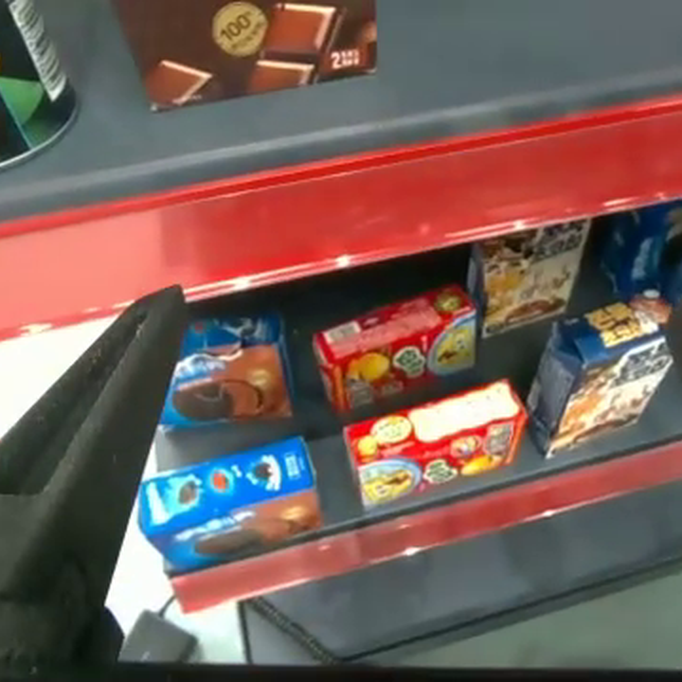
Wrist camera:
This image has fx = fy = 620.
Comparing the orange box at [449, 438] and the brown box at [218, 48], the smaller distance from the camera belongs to the brown box.
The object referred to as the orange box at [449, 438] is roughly 0.153 metres long.
